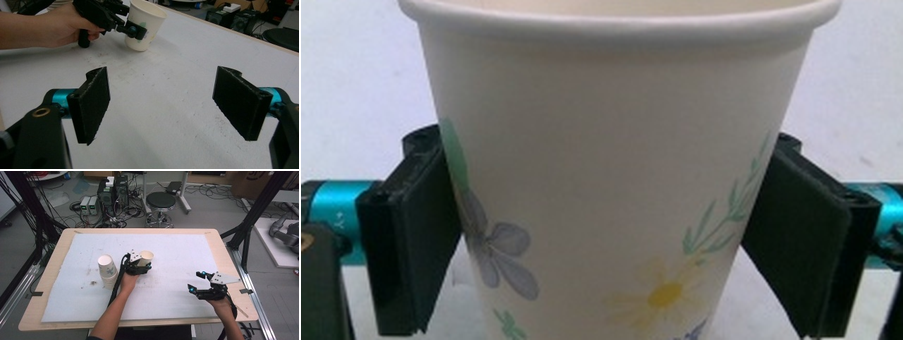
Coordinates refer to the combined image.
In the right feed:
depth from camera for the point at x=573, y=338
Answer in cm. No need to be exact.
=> 8
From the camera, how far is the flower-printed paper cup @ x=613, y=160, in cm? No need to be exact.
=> 5
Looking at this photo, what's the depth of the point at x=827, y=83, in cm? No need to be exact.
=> 21
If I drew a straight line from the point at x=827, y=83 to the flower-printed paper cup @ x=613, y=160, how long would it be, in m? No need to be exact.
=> 0.18
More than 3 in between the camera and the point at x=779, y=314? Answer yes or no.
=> yes
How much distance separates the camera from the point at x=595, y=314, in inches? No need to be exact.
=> 3
